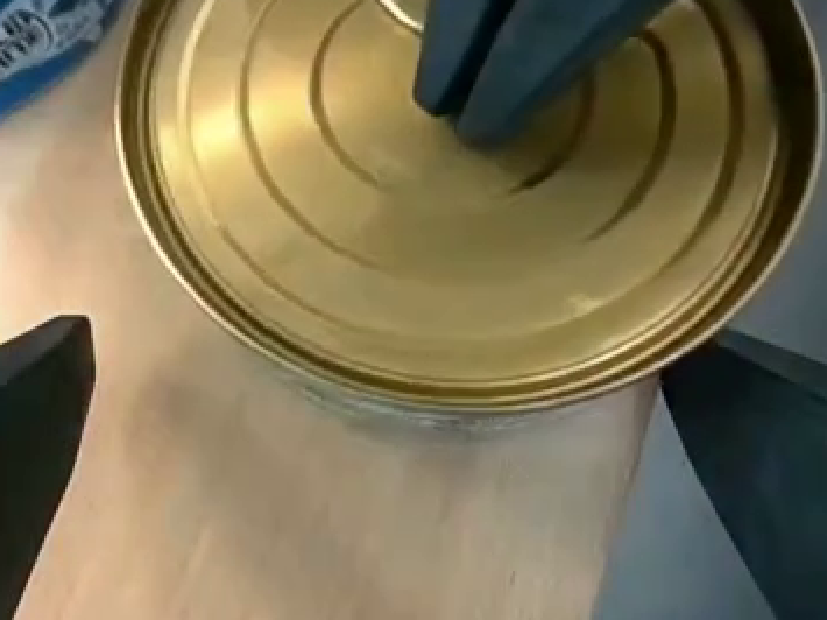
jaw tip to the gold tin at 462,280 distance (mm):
27
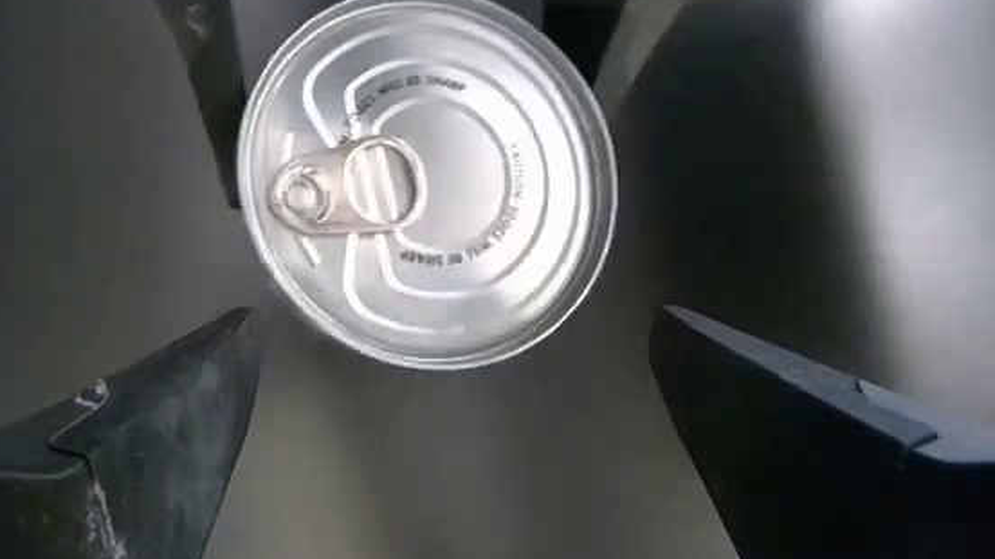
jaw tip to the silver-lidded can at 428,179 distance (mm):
40
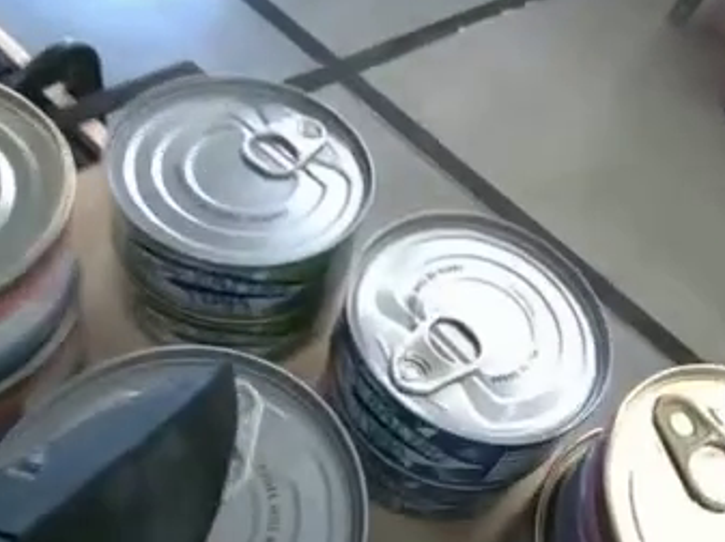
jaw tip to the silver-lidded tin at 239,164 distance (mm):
162
